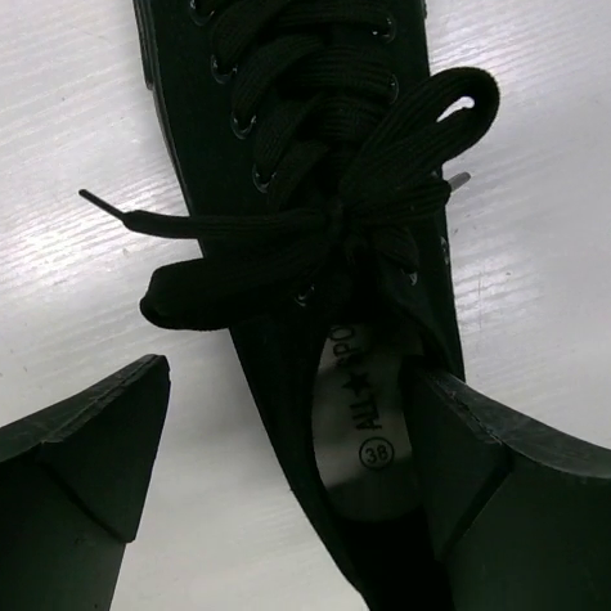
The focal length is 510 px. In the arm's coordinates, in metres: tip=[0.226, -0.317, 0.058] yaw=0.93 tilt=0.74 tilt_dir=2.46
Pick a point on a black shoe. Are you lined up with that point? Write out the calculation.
Black shoe: at (301, 106)
Spot straight below the gripper: (283, 364)
Gap right in the picture ≈ 0.006 m
Gap up in the picture ≈ 0.071 m
Picture right, in the arm's axes = (cos(yaw), sin(yaw)) = (cos(0.93), sin(0.93)) = (0.598, 0.802)
Picture up, in the arm's axes = (-sin(yaw), cos(yaw)) = (-0.802, 0.598)
Move = gap right × picture right + gap up × picture up = 0.006 × (0.598, 0.802) + 0.071 × (-0.802, 0.598) = (-0.053, 0.047) m
Target = tip + move = (0.226, -0.317) + (-0.053, 0.047) = (0.173, -0.270) m
Length of the move = √((-0.053)² + 0.047²) = 0.071 m
Lined up (within 0.02 m)? 0.071 ≥ 0.02, so no
